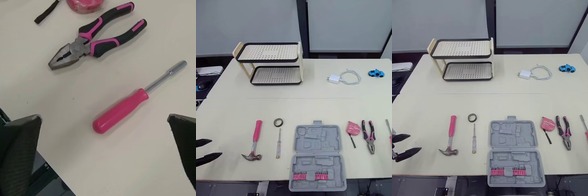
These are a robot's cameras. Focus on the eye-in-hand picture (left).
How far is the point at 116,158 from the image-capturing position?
0.236 m

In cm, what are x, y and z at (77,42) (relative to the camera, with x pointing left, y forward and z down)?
(2.7, 24.0, -7.4)

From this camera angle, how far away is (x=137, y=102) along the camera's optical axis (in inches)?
9.31

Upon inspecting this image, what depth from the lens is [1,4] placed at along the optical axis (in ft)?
0.803

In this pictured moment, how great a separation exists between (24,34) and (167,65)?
20.8 centimetres

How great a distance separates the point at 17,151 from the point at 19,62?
197 millimetres

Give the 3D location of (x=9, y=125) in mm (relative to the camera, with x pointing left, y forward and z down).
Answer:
(39, 78, 12)

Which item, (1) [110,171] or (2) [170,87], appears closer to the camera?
(1) [110,171]

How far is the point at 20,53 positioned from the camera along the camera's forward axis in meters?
0.240

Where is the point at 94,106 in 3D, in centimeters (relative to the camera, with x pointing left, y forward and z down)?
(0.5, 24.4, 1.1)

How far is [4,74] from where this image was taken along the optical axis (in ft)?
0.761

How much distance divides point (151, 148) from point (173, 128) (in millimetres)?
157

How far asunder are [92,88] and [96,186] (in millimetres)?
128

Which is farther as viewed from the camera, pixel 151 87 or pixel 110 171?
pixel 151 87

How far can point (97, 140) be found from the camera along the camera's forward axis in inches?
9.30

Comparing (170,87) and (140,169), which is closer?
(140,169)

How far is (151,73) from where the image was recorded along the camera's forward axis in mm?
263

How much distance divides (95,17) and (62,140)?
0.181 m

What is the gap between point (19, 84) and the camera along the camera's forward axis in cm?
23.3

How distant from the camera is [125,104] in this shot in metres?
0.232

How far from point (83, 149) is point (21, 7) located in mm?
214
